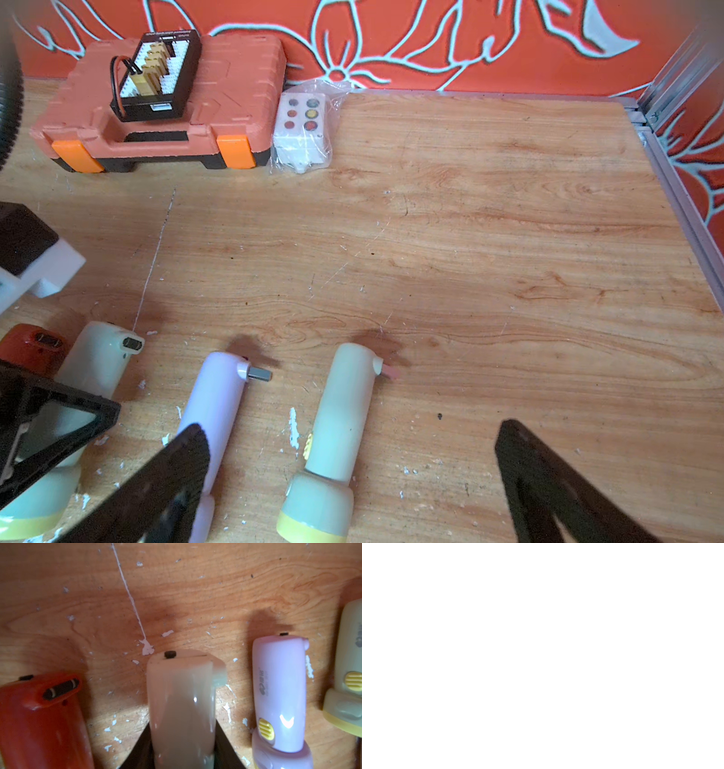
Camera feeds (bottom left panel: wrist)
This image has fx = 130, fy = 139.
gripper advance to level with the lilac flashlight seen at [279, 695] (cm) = 1.3
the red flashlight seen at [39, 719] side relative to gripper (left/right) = left
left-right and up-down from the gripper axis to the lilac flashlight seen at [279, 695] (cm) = right 7.7 / up 1.4
